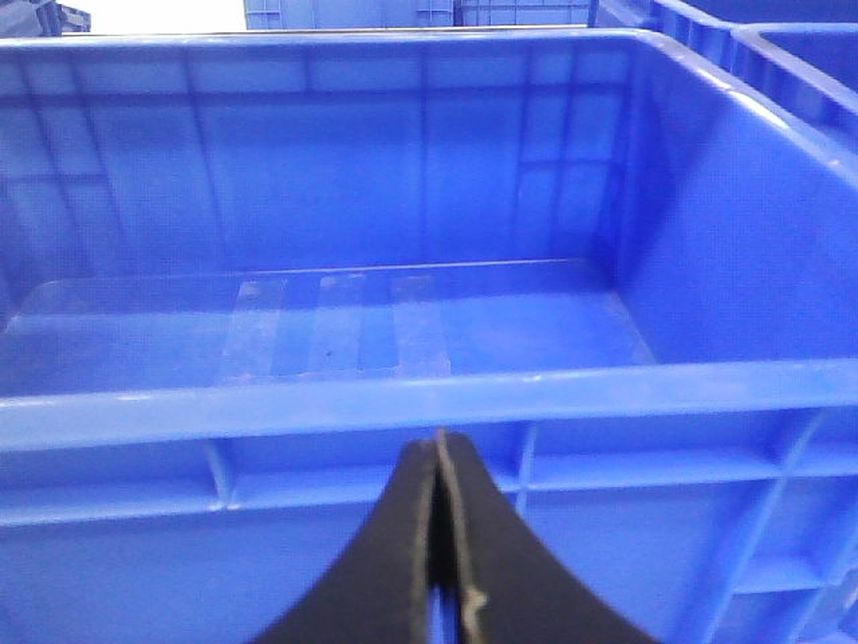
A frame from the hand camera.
> From fingertips to the crate at pixel <292, 254>, what's the distance?
35.5 cm.
